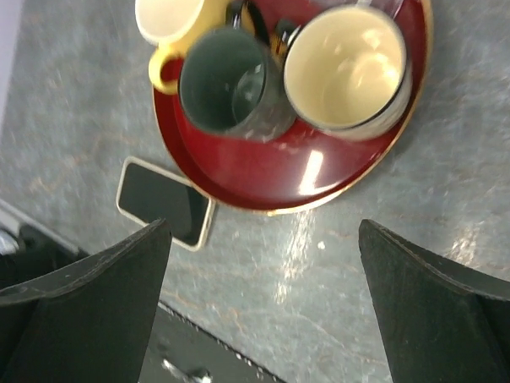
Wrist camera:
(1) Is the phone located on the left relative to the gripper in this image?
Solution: Yes.
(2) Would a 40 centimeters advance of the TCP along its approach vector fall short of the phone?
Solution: No.
